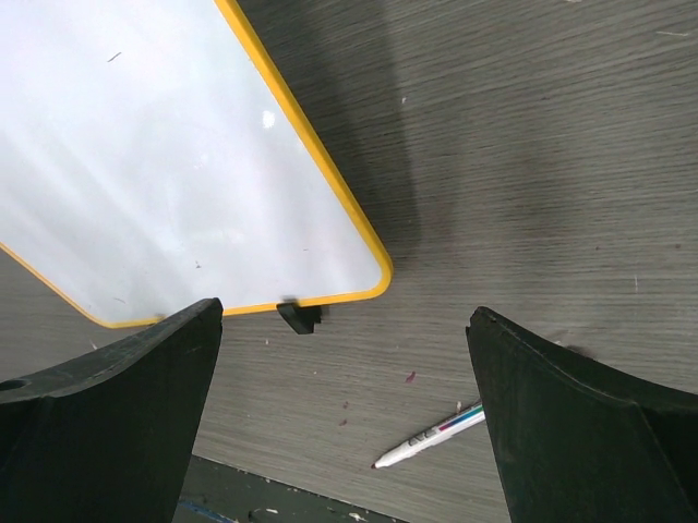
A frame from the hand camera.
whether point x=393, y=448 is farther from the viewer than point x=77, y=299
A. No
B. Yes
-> A.
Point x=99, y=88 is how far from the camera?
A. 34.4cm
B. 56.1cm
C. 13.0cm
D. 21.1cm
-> D.
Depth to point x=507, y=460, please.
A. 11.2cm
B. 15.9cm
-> A.
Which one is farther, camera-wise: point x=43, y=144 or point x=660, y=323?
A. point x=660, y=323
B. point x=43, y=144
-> B.
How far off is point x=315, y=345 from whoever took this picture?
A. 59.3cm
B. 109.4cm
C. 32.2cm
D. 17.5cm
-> C.
